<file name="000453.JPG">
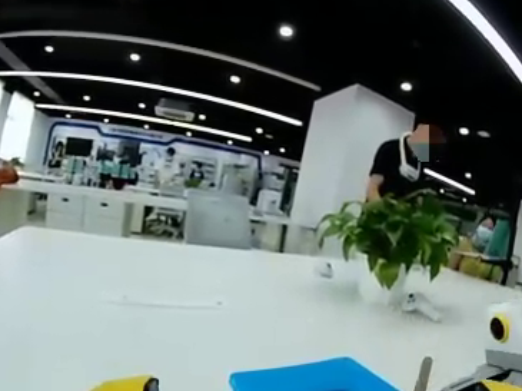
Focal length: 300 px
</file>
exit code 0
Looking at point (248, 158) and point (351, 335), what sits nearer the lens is point (351, 335).
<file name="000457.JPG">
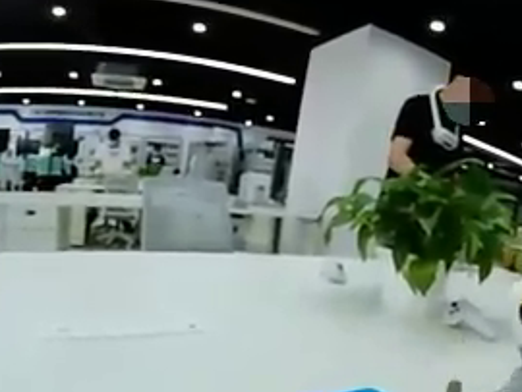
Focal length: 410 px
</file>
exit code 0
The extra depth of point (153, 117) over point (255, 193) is 171 cm.
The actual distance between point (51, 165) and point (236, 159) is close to 245 cm.
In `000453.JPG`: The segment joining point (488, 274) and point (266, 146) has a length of 451 cm.
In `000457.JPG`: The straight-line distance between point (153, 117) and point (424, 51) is 346 cm.
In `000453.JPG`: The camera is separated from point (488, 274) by 142 cm.
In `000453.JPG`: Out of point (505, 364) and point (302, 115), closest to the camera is point (505, 364).
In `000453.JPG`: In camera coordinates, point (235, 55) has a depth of 365 cm.
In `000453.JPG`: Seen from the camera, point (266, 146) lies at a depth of 553 cm.
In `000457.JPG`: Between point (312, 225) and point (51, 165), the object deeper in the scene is point (51, 165).
